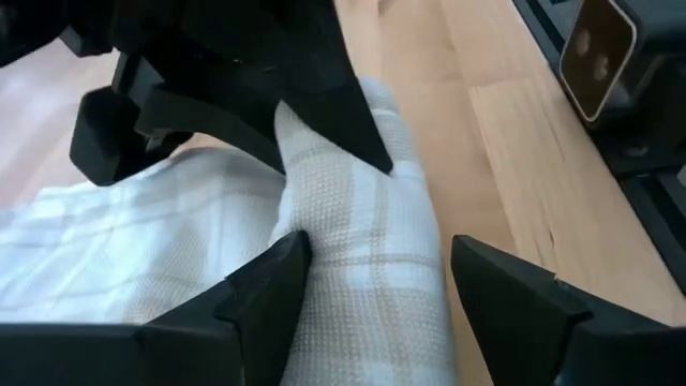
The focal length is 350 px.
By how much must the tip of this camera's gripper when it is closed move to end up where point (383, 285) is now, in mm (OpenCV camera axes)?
(1, 7, -8)

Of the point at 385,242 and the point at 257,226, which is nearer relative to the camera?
the point at 385,242

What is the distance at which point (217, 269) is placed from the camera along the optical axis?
15.2cm

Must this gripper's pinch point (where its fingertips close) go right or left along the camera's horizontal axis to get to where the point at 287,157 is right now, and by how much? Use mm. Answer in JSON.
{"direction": "left", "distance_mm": 31}

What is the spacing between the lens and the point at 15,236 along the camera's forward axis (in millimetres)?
205

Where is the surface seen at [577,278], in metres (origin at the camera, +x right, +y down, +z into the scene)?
(0.073, 0.026, 0.109)

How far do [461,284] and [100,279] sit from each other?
0.570ft

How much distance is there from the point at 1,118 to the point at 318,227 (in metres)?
0.384

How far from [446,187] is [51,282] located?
0.206 meters

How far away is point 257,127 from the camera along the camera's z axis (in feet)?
0.435

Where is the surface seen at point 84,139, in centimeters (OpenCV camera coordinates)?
(-11.9, -2.6, 15.6)

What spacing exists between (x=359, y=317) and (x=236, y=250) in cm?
7.7

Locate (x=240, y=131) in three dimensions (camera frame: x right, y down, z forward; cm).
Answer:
(-4.1, -2.6, 13.5)

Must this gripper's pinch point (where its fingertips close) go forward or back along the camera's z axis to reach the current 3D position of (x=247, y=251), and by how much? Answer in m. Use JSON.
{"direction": "forward", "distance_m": 0.043}

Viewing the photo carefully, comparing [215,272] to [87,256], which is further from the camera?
[87,256]

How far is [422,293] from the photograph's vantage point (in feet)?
0.333

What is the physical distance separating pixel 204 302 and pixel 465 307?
69 millimetres

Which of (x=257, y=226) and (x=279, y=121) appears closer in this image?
(x=279, y=121)

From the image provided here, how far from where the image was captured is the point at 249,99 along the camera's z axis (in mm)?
135

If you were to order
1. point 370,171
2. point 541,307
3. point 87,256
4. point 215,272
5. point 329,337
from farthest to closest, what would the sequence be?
1. point 87,256
2. point 215,272
3. point 370,171
4. point 329,337
5. point 541,307

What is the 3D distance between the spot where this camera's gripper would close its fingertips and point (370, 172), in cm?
2.9

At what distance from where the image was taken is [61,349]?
3.6 centimetres

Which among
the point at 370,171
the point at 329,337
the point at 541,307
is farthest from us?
the point at 370,171

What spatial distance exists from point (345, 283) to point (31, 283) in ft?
0.612

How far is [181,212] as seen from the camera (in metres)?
0.180

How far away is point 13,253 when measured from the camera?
0.652ft

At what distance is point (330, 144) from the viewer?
0.121 meters
